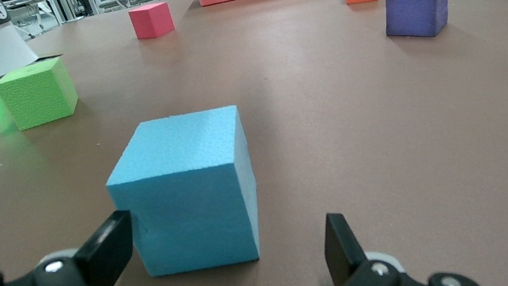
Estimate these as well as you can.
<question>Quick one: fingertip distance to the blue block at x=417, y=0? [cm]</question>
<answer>Approximately 34.8 centimeters.</answer>
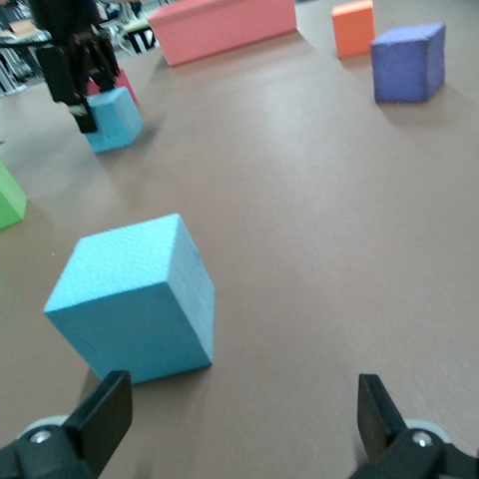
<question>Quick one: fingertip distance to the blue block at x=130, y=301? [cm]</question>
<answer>Approximately 6.5 centimeters.</answer>
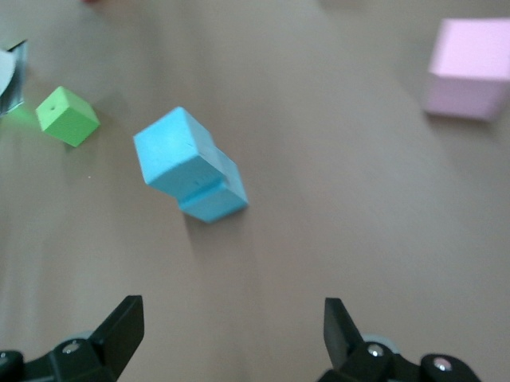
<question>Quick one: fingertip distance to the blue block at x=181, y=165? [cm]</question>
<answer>Approximately 15.4 centimeters.</answer>
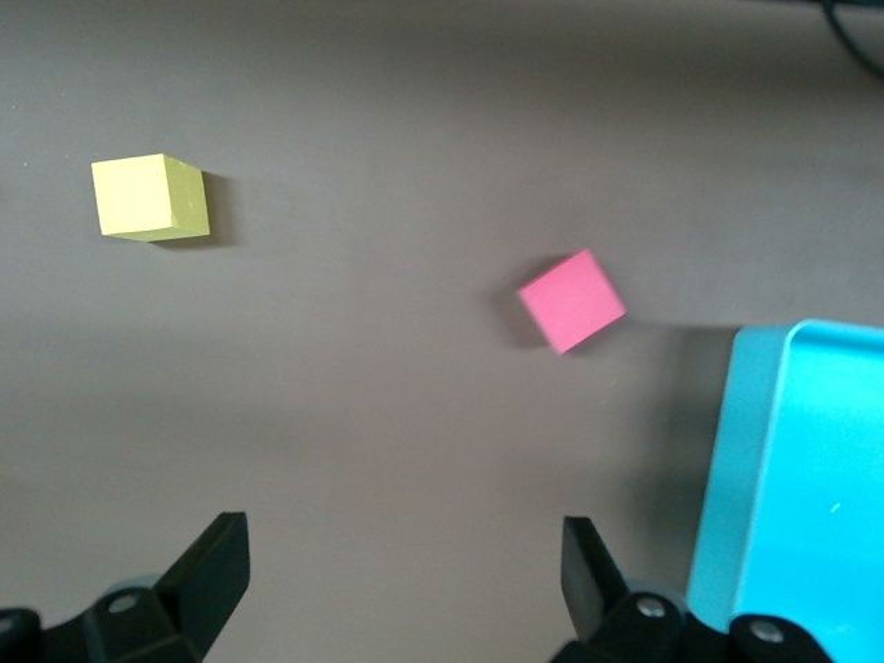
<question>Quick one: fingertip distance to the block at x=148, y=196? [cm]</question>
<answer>Approximately 39.5 centimeters.</answer>
